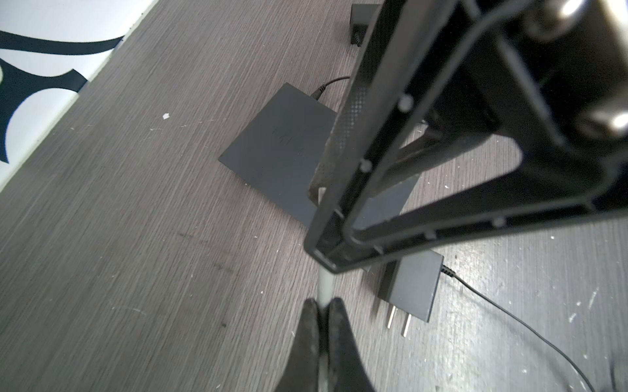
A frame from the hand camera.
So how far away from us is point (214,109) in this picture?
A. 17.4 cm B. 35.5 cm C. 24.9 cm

C.

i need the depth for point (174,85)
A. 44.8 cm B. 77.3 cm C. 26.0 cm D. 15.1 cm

C.

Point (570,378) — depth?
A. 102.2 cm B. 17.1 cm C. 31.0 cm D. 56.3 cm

B.

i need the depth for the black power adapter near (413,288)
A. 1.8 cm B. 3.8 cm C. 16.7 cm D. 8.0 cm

C.

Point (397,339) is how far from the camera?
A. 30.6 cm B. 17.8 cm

B.

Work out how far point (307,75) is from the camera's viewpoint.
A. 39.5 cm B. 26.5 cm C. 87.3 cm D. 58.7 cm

B.

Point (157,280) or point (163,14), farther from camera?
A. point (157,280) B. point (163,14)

B.

